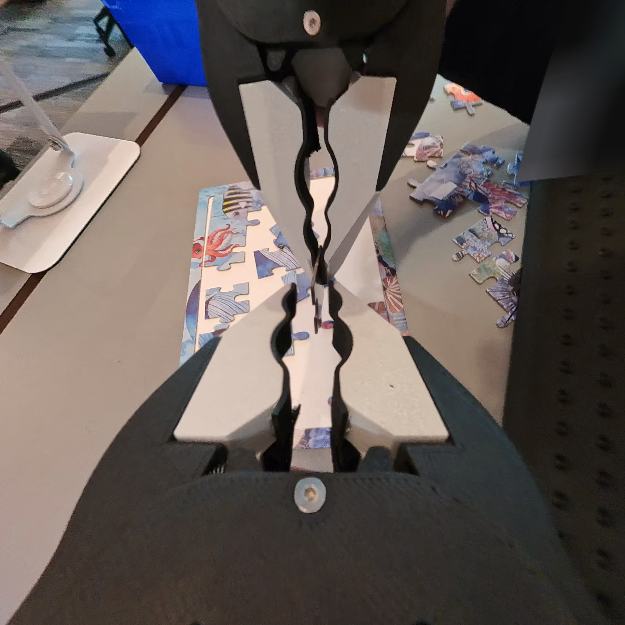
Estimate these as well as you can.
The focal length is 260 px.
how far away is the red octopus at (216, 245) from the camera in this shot roughly 11.6 inches
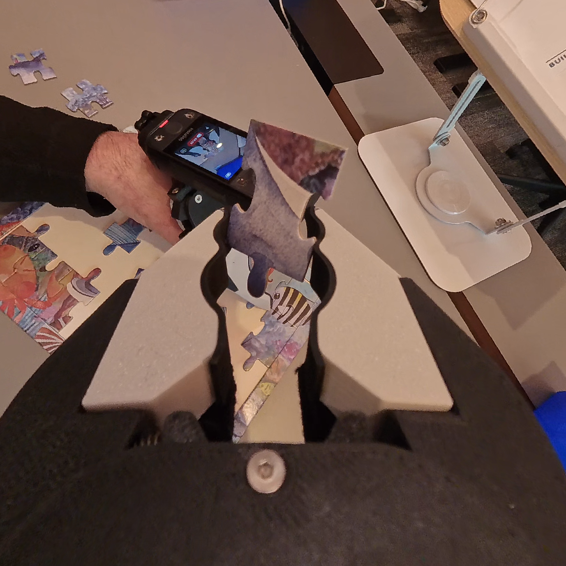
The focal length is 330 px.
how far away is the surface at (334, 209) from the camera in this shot roughly 15.3 inches
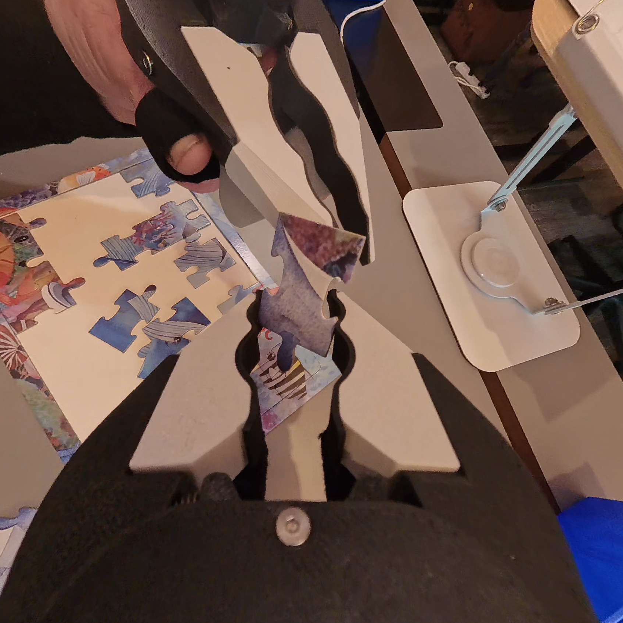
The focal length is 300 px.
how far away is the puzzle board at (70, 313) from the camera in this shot roughly 9.3 inches
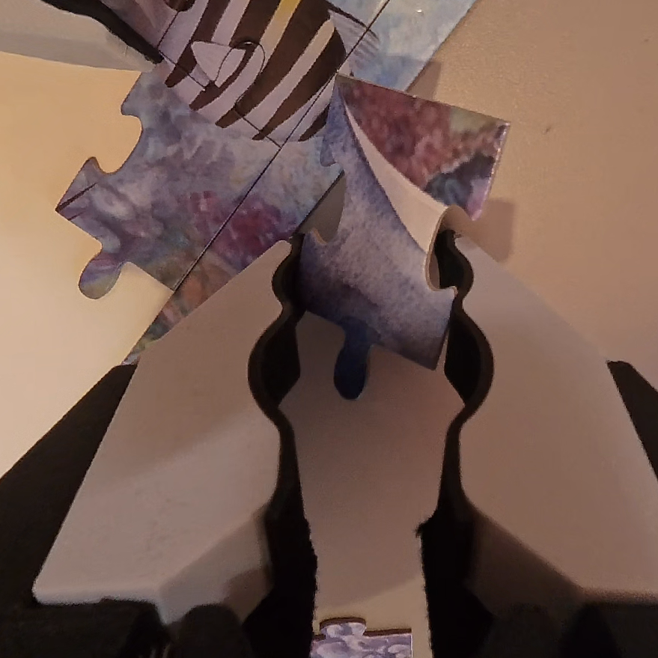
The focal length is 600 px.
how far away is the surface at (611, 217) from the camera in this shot roughly 5.8 inches
